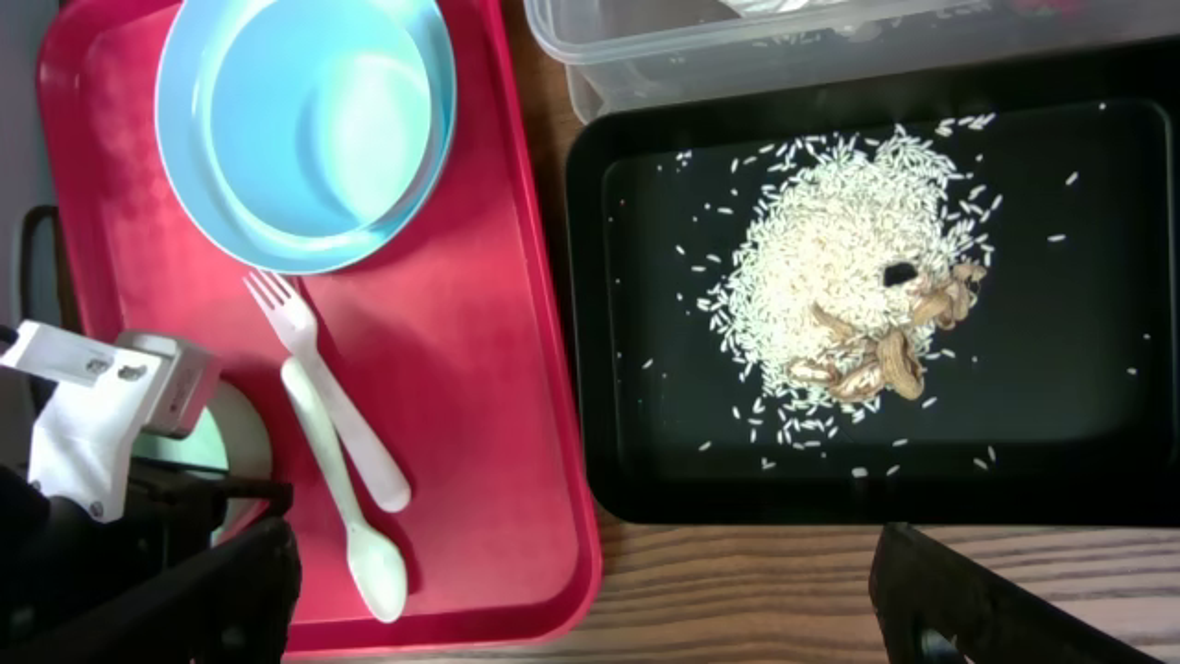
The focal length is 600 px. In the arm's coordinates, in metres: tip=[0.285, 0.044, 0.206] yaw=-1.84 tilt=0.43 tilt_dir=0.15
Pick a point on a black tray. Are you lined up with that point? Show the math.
Black tray: at (646, 371)
Spot straight below the gripper: (664, 385)
Offset right in the picture ~ -0.009 m
Offset up in the picture ~ 0.007 m
Picture right, in the arm's axes = (cos(yaw), sin(yaw)) = (cos(-1.84), sin(-1.84)) = (-0.266, -0.964)
Picture up, in the arm's axes = (-sin(yaw), cos(yaw)) = (0.964, -0.266)
Move = offset right * picture right + offset up * picture up = -0.009 * (-0.266, -0.964) + 0.007 * (0.964, -0.266) = (0.009, 0.007) m
Target = tip + move = (0.285, 0.044) + (0.009, 0.007) = (0.294, 0.051) m
Distance to move = sqrt(0.009**2 + 0.007**2) = 0.011 m
Lined up (within 0.02 m)? 0.011 < 0.02, so yes
